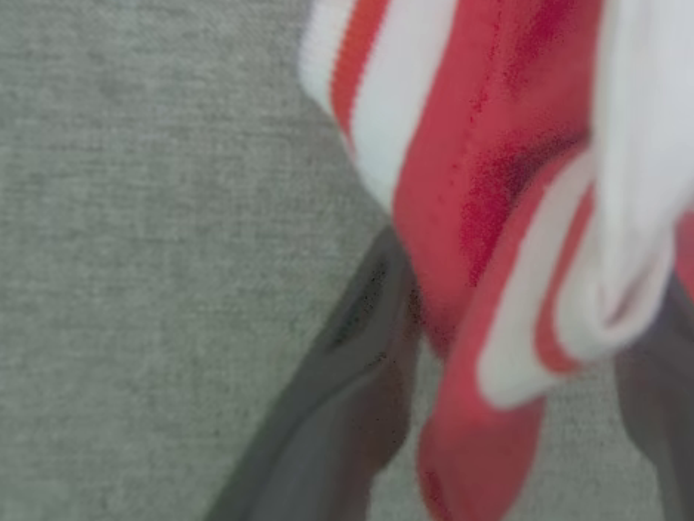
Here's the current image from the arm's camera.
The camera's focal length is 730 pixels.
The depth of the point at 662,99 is 2.4 in.
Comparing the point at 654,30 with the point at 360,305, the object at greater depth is the point at 360,305.
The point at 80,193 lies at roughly 5.1 in from the camera.
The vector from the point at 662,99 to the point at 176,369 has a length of 3.8 in.
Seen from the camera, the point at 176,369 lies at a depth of 5.3 in.
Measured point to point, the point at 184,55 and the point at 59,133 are 0.9 in apart.
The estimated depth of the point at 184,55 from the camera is 5.0 in.
